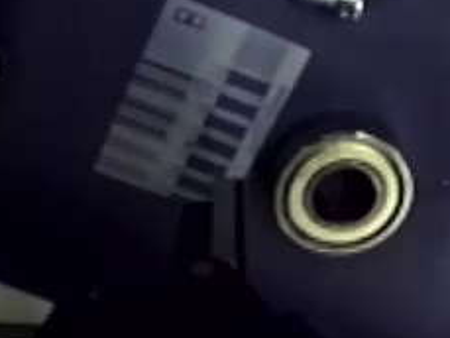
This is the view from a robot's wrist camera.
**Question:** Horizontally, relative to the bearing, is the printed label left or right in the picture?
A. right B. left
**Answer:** B

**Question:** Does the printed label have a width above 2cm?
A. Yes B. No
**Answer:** A

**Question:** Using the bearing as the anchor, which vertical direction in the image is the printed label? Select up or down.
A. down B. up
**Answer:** B

